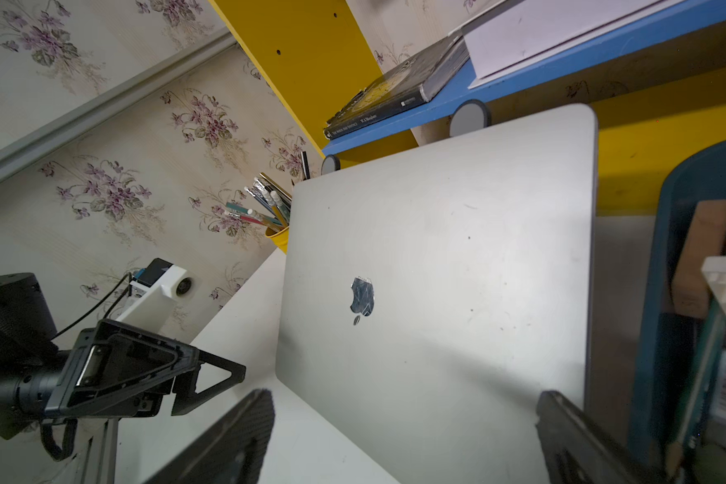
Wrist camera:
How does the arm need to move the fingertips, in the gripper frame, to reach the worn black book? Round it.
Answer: Right by 1 in, then up by 4 in, then forward by 11 in
